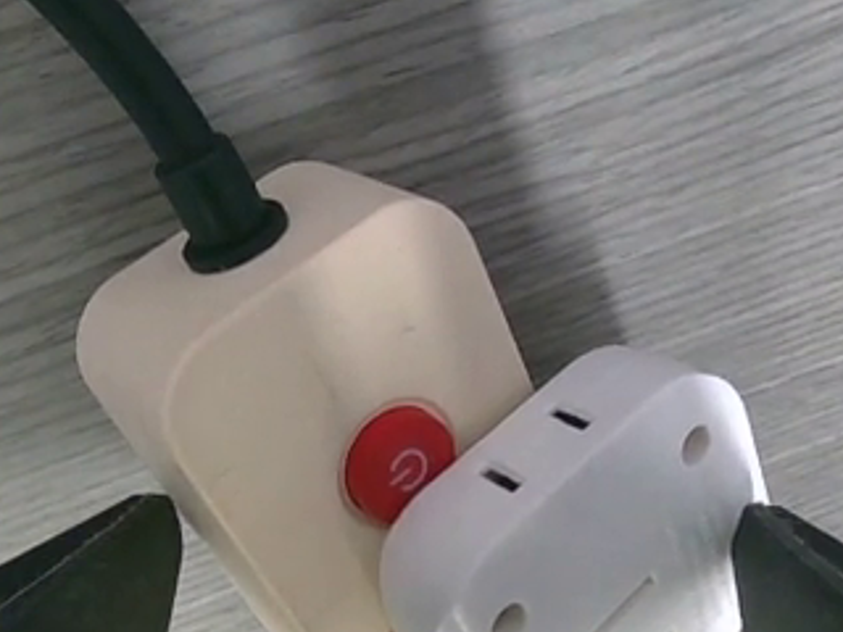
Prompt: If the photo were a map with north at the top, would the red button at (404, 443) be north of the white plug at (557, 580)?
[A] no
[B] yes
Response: [B] yes

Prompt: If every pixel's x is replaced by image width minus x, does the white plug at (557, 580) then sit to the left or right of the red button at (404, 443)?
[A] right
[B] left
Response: [B] left

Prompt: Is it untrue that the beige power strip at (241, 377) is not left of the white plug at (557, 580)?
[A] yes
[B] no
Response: [A] yes

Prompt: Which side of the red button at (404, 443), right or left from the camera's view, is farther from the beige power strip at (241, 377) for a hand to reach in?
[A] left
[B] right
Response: [B] right

